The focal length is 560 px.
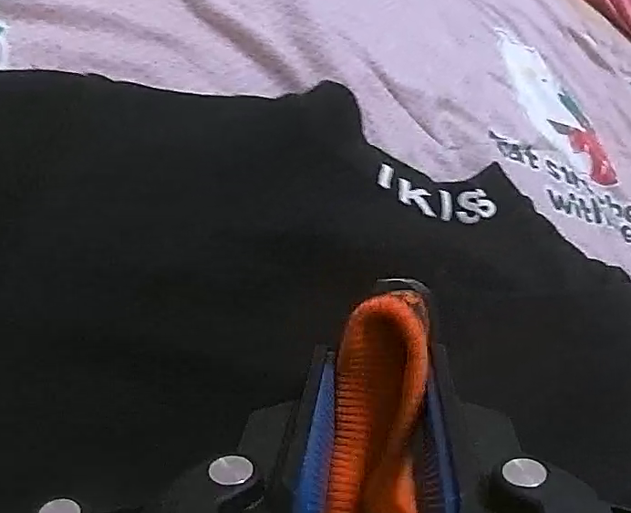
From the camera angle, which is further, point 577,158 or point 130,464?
point 577,158

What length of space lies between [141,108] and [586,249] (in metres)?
0.321

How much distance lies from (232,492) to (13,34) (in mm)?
205

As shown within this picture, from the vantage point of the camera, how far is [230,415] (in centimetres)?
16.7

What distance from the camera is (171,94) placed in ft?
0.716

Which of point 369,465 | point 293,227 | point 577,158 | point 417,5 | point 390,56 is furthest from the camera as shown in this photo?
point 577,158

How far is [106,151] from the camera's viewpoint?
186mm

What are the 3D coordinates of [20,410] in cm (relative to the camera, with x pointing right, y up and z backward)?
(-8.1, -4.2, -13.4)

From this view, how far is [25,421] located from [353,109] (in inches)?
7.96

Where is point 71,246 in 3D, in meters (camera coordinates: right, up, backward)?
(-0.077, 0.003, -0.164)

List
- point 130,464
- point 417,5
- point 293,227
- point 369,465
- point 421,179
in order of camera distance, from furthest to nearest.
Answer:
point 417,5 → point 421,179 → point 293,227 → point 130,464 → point 369,465

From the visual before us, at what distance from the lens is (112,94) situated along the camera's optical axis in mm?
198

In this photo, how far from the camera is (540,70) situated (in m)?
0.484

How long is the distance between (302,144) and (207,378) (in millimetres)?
117

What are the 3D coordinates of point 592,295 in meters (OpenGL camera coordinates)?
(0.174, -0.026, -0.325)

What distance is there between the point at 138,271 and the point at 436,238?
153 mm

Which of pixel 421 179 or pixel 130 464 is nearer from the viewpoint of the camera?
pixel 130 464

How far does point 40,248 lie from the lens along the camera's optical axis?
15.8cm

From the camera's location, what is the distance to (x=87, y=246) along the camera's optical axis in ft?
0.551

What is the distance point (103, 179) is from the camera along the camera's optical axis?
0.596ft

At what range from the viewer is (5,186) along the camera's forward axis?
15.7 cm

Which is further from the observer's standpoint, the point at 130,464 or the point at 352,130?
the point at 352,130

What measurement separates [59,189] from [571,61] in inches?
22.45
